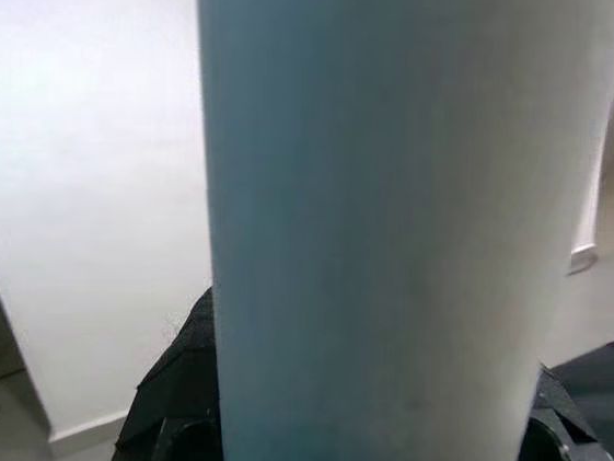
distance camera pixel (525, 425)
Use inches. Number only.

2.4

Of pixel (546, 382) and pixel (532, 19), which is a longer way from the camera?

pixel (546, 382)

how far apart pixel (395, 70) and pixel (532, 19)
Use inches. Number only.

0.5

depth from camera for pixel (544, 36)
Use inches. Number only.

1.8

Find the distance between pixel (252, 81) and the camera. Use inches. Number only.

1.9

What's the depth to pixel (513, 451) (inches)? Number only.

2.4

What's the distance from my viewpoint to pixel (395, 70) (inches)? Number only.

1.8

